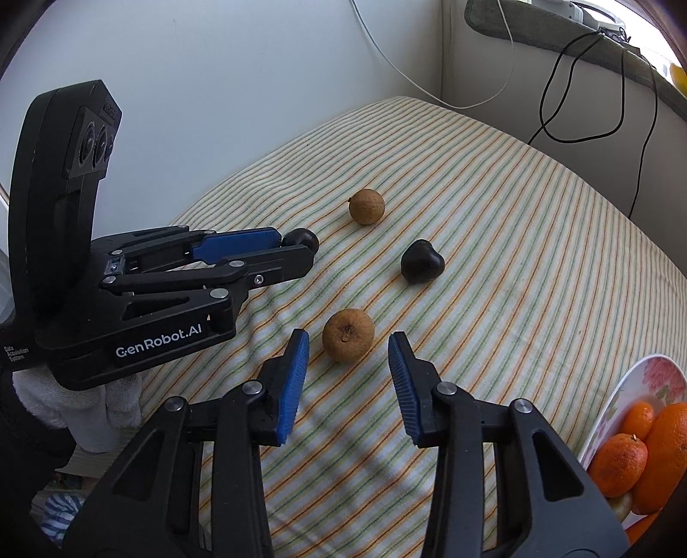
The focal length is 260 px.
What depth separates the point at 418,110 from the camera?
0.277 m

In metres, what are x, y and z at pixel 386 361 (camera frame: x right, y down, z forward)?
(0.021, 0.045, 0.129)

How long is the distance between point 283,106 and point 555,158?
387 mm

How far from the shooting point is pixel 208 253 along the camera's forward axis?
0.464 feet

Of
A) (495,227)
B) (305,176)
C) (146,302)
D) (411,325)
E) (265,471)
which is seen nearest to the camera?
(146,302)

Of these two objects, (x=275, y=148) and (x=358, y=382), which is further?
(x=275, y=148)

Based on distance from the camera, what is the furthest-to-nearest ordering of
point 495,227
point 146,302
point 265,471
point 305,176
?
1. point 305,176
2. point 495,227
3. point 265,471
4. point 146,302

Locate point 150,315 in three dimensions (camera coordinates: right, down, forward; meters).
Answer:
(-0.059, 0.013, 0.064)

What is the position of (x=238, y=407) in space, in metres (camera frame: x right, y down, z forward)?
(-0.030, 0.038, 0.064)

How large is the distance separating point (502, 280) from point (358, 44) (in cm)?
31.1

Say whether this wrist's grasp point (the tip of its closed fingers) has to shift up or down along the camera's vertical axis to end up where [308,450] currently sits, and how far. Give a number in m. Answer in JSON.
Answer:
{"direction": "down", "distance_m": 0.047}

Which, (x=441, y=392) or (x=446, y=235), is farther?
(x=446, y=235)

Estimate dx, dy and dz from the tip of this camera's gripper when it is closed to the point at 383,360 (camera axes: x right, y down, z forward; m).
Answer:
(0.018, 0.008, 0.000)

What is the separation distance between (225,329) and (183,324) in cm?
1.6

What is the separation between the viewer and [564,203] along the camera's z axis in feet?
0.564

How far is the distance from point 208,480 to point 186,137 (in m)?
0.265

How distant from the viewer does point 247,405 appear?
65mm

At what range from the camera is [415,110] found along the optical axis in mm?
277

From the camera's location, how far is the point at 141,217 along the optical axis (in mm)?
199

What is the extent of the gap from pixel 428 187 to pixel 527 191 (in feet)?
0.306

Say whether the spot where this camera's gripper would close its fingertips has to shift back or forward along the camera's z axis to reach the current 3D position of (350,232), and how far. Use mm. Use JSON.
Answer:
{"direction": "forward", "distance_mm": 50}

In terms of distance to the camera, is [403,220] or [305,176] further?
[305,176]

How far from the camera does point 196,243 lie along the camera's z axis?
0.138 metres

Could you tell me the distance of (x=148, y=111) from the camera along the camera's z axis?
0.480 feet

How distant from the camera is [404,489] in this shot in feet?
0.290

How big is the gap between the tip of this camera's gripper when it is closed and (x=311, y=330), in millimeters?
24
